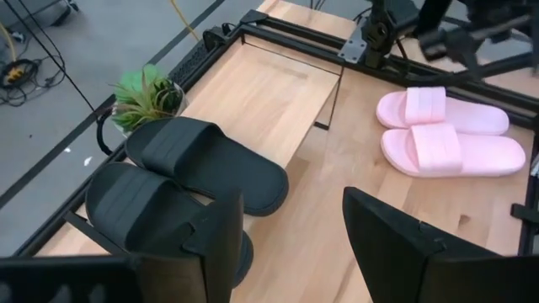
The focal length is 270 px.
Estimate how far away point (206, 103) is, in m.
0.451
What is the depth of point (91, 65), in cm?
203.3
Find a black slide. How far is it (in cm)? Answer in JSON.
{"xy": [180, 146], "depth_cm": 34.3}
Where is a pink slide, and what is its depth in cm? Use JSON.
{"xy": [419, 105], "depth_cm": 54.2}
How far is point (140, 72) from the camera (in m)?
0.473
